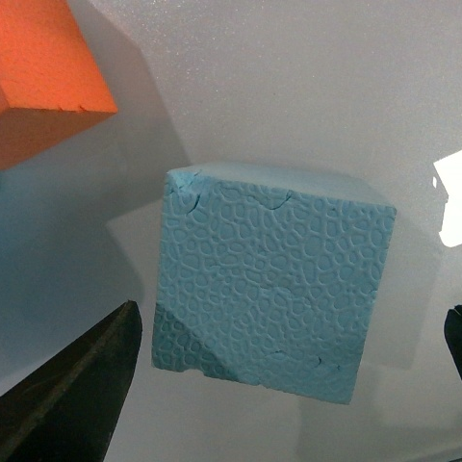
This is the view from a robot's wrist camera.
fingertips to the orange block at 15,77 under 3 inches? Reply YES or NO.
NO

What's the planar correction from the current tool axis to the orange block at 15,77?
3.0 inches to the left, 2.2 inches up

